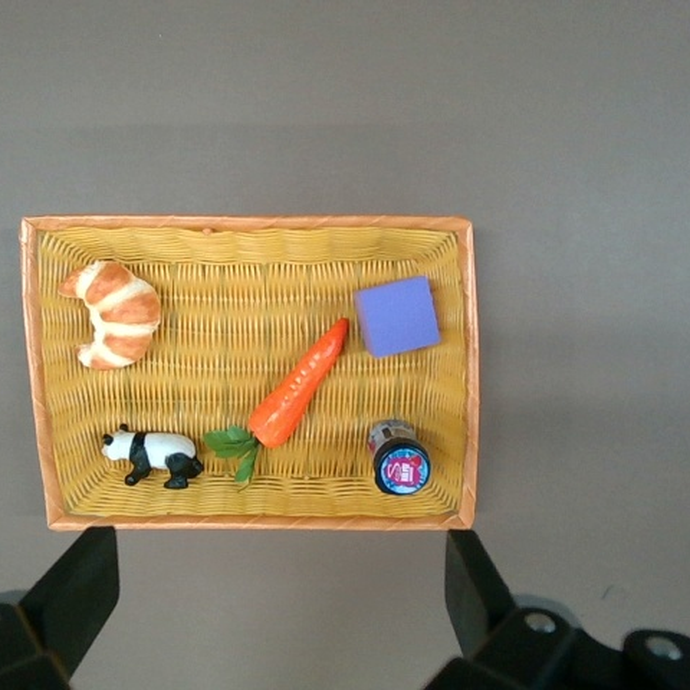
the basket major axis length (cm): 39.6
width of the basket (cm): 27.6
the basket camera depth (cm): 54.3
